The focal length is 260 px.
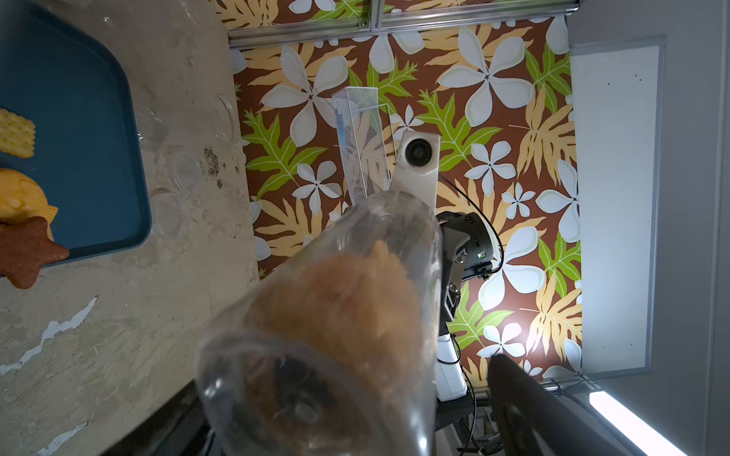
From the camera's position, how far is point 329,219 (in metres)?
0.756

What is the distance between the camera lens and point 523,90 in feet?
2.395

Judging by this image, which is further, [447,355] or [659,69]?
[659,69]

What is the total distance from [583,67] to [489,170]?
38.7 cm

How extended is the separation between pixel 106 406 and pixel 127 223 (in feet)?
0.617

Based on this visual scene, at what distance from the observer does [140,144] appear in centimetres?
34.5

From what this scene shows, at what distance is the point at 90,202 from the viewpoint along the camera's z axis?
0.889 ft

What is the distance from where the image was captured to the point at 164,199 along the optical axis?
1.245 ft

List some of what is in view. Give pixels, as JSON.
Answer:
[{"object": "brown star", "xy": [24, 253]}]

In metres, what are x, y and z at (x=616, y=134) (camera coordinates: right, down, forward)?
(0.752, -0.253, 0.754)

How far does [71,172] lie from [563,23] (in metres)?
1.096

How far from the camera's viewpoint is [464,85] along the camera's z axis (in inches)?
28.65

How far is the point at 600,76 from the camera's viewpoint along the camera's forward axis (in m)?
0.738

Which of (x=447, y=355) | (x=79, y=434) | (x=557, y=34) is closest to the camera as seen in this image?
(x=79, y=434)

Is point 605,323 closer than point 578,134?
No

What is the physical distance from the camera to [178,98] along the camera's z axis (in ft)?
1.419

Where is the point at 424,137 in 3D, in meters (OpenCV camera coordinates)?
(0.052, -0.069, 0.214)

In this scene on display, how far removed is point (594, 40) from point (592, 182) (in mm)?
381
